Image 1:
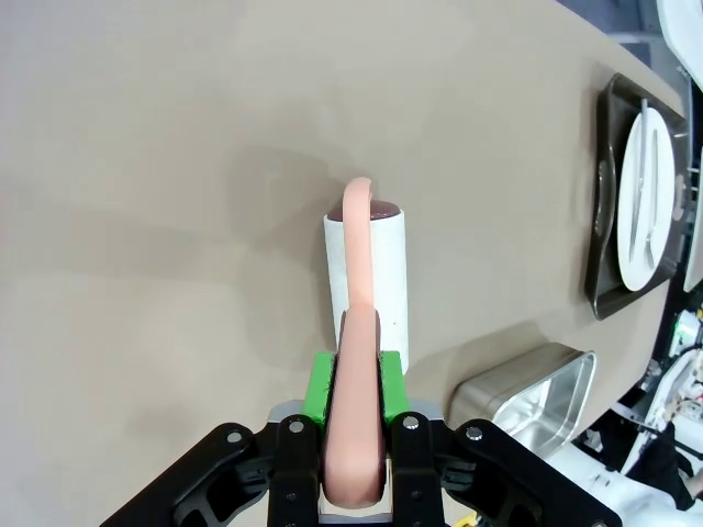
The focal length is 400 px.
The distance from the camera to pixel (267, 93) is 7.8 inches.
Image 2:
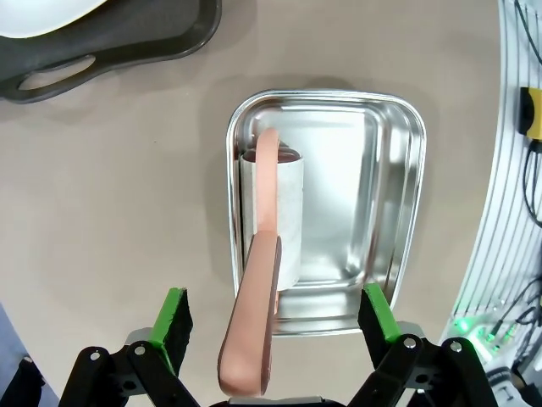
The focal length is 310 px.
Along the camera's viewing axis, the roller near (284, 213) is 7.9 inches out.
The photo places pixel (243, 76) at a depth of 8.4 inches.
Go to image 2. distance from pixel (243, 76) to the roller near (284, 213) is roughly 4.2 inches
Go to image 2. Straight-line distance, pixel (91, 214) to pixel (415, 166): 10.6 inches.
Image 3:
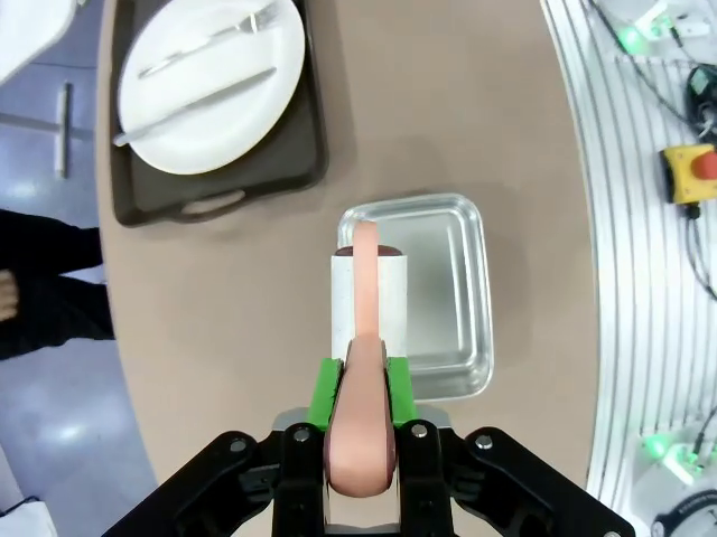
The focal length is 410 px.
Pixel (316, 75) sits 15.4 inches from the camera.
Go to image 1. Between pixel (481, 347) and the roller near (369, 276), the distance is 8.3 inches.
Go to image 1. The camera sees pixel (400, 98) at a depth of 9.4 inches.
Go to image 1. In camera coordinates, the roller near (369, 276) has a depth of 6.8 inches.
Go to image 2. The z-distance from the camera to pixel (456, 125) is 9.1 inches.
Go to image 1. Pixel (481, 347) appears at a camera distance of 13.4 inches.
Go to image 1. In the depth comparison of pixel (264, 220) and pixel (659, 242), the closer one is pixel (264, 220).
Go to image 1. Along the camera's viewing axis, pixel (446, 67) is 9.8 inches out.
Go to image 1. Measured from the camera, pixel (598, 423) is 80.7 inches away.
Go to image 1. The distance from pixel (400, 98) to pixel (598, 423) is 102.4 inches.
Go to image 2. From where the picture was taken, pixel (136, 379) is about 3.4 inches away.
